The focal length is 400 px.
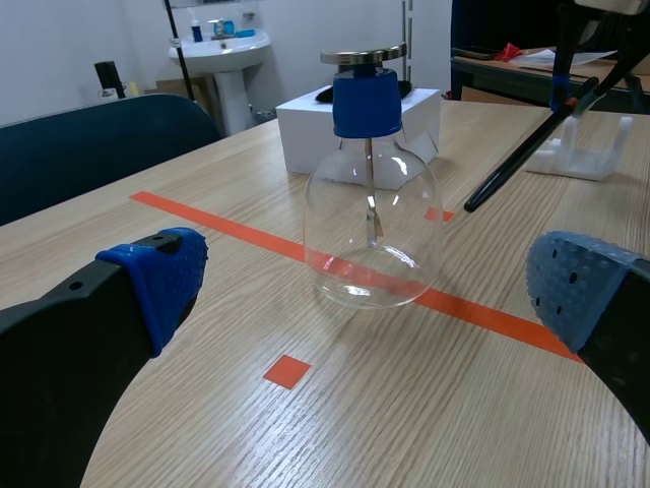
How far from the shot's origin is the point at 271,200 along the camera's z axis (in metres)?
0.418

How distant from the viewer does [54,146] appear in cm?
51.3

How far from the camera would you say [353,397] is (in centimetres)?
20.7

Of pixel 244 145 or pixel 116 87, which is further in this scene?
pixel 116 87

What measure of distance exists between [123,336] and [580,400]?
209 millimetres

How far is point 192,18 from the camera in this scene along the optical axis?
216.9cm

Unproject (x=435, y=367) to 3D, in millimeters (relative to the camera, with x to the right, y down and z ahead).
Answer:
(59, 64, 219)

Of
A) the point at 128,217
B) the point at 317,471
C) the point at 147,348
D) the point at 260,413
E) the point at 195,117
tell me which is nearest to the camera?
the point at 147,348

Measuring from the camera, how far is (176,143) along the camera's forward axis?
1.994ft

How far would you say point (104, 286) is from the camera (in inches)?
2.95

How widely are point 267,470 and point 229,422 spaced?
0.034 metres

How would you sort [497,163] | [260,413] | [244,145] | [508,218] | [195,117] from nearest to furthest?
1. [260,413]
2. [508,218]
3. [497,163]
4. [244,145]
5. [195,117]

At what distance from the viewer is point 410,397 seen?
204 mm

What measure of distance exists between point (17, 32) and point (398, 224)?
5.752 ft

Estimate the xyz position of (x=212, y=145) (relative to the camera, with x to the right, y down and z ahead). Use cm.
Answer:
(-17.3, -15.8, 59.8)

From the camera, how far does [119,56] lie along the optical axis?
1.990m

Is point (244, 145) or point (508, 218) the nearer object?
point (508, 218)

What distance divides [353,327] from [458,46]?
1158 mm

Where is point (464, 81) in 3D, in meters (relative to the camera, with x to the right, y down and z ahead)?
(0.374, -0.465, 1.089)

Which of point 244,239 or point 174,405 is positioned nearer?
point 174,405

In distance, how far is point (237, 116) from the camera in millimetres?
2293

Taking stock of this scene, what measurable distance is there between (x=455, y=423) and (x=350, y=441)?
0.051 meters

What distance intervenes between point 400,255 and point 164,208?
288mm
